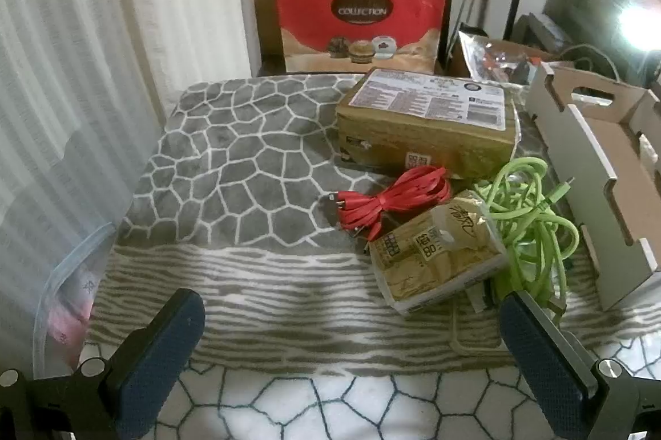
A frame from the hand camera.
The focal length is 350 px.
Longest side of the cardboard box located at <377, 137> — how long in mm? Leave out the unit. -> 129
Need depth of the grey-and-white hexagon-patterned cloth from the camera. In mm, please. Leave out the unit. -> 178
